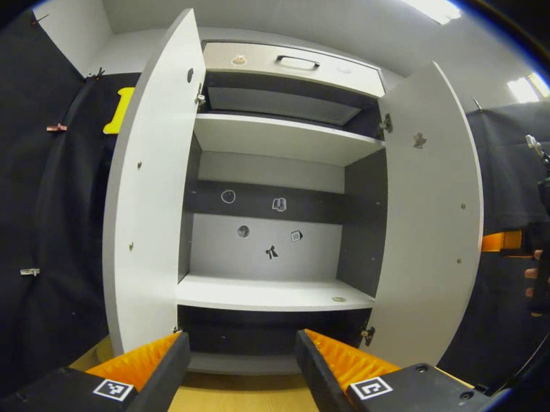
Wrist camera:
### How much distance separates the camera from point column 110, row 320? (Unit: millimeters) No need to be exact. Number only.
158

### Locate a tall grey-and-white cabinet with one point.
column 279, row 143

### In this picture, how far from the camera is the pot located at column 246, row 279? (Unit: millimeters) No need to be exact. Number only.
not in this picture

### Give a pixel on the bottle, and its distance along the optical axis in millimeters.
bottle not found

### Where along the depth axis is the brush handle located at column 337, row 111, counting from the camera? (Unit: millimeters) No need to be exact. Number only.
no brush handle in this image

